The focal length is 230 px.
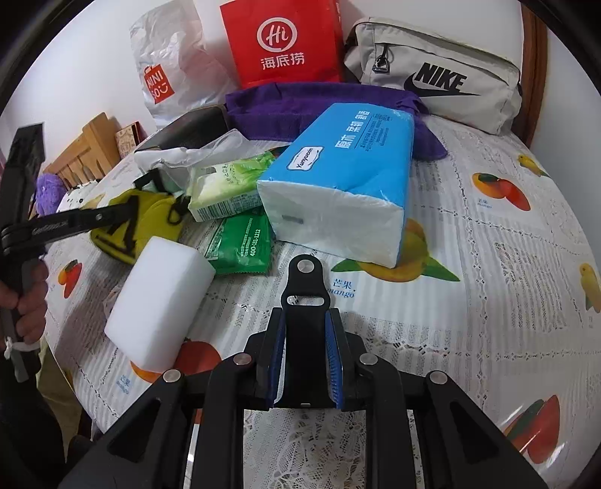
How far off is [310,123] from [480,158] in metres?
0.233

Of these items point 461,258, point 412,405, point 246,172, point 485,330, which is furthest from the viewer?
point 246,172

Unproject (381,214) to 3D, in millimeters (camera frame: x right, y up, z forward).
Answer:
(39, 22, 115)

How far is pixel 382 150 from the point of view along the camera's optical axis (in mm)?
131

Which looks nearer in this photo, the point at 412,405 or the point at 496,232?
the point at 412,405

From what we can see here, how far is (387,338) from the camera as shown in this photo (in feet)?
0.392

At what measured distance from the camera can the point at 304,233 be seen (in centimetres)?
15.4

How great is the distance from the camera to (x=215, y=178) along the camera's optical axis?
0.172 metres

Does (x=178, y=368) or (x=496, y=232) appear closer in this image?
(x=178, y=368)

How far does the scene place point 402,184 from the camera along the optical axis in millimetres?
115

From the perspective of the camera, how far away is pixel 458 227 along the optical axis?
16.1cm

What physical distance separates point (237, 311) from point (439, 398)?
12.2 cm

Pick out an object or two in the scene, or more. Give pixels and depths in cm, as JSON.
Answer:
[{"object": "white sponge block", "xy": [158, 301], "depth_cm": 11.3}, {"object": "black clip", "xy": [305, 293], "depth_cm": 13.7}]

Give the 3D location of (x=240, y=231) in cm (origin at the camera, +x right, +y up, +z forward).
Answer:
(-4.8, 1.8, 16.5)

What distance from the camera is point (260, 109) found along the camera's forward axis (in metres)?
0.376

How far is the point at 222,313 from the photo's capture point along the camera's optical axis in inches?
5.56

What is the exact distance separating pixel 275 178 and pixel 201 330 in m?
0.106

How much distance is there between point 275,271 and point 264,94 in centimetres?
43.1
